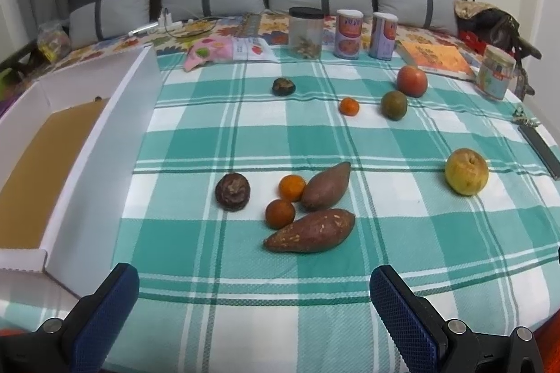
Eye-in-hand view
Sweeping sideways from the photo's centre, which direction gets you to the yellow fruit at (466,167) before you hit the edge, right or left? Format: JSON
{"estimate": "right"}

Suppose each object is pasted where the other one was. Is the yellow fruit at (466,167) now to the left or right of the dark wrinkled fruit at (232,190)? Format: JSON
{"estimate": "left"}

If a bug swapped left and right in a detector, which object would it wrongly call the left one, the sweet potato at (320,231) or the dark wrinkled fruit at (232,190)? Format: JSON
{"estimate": "the sweet potato"}

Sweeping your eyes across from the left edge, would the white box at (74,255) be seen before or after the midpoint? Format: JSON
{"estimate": "before"}

